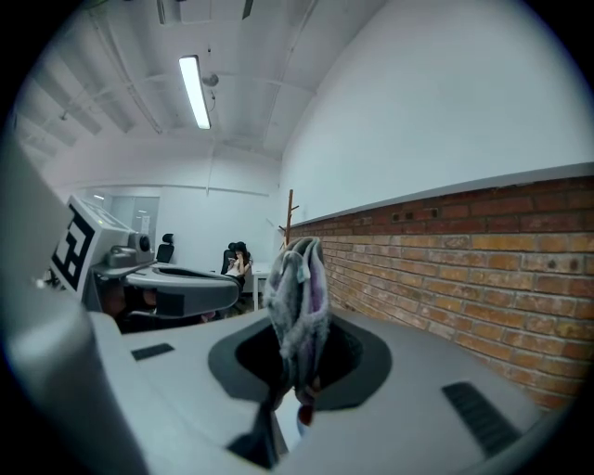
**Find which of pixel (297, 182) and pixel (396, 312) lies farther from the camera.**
pixel (297, 182)

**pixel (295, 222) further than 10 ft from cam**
no

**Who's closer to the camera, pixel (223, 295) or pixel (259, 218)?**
pixel (223, 295)

